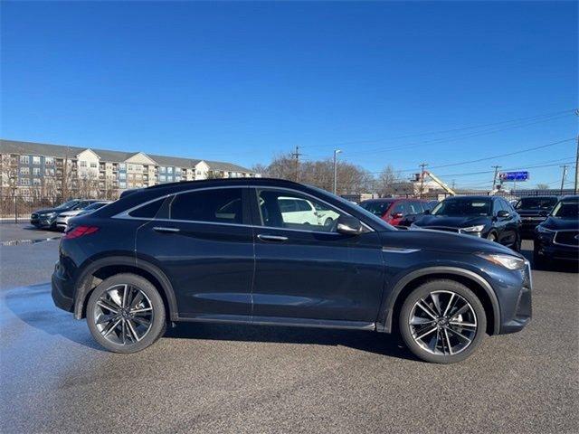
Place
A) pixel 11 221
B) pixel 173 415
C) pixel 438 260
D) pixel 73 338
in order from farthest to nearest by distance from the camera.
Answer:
pixel 11 221
pixel 73 338
pixel 438 260
pixel 173 415

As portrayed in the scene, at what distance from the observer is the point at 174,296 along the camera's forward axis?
414 cm

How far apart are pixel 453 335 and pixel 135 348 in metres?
3.16

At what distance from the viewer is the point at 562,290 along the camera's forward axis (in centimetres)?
695

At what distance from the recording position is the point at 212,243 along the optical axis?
4.10 m

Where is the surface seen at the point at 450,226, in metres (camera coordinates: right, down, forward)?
(3.69, 0.22, 9.40)

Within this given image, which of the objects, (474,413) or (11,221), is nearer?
(474,413)

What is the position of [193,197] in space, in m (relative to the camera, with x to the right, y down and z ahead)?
(-1.02, -0.21, 4.34)

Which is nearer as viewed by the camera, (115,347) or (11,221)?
(115,347)

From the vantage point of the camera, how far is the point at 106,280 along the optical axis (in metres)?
4.23

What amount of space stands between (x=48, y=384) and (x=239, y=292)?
181cm

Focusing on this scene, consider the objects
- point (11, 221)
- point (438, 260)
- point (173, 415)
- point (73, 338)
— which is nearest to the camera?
point (173, 415)

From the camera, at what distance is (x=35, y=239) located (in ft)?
51.6

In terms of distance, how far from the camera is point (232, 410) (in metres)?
3.10

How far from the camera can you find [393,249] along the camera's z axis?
3.93 meters

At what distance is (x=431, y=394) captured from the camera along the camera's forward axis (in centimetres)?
333

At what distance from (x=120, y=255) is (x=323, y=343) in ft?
7.64

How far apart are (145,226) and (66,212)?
1809 cm

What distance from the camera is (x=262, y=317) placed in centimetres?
407

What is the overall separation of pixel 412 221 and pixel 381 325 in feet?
26.9

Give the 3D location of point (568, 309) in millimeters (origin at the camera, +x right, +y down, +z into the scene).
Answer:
(3915, 1301, 5766)

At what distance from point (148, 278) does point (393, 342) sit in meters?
2.72

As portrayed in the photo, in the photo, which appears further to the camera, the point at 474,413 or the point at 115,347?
the point at 115,347
